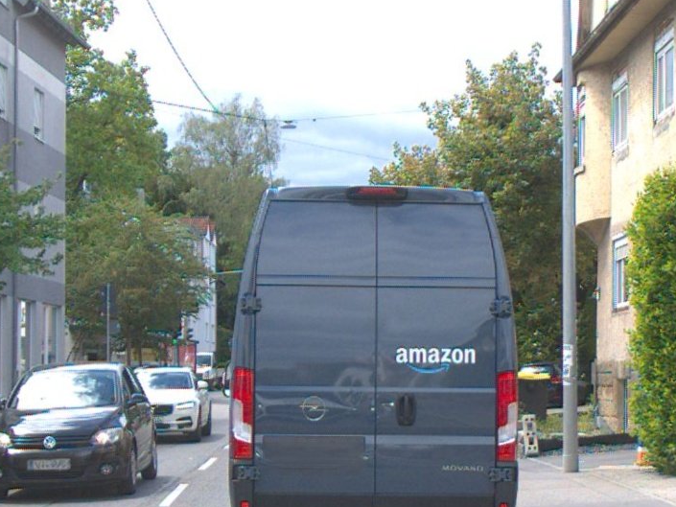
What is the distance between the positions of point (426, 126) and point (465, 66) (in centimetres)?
182

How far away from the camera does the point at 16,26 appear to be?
4224 centimetres

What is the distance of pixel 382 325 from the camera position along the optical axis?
10423 mm

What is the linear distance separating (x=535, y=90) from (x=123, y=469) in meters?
25.8

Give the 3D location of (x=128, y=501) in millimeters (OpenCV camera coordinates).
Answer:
(-2385, 2703, 17560)

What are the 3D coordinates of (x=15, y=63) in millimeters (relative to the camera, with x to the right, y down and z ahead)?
(-8673, -4854, 42169)

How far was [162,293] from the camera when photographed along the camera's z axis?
63623 mm

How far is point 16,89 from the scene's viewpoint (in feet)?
138

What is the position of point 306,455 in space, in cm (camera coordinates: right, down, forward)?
(-22, 131, 1045)

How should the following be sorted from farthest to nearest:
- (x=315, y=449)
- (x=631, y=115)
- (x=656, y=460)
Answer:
(x=631, y=115), (x=656, y=460), (x=315, y=449)

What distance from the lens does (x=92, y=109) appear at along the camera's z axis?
7145 cm

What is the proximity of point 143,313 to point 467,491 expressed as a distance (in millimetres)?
52605

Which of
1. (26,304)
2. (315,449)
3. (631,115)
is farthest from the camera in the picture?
(26,304)

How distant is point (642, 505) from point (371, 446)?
19.3ft

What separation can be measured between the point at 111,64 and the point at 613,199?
44.9 m

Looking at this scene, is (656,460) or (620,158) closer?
(656,460)

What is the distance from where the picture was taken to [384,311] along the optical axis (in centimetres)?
1046

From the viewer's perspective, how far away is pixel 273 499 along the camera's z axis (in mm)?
10321

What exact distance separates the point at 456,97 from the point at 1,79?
12018 mm

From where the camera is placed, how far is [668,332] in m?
19.2

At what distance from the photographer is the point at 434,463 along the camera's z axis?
10354 mm

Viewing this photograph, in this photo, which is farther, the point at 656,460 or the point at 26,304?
the point at 26,304

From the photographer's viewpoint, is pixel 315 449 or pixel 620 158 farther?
pixel 620 158
